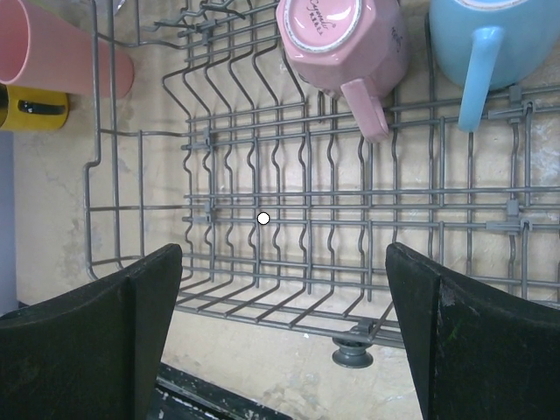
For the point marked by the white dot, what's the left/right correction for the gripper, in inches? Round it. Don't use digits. One inch left.
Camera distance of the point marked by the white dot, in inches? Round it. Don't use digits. Fourteen inches.
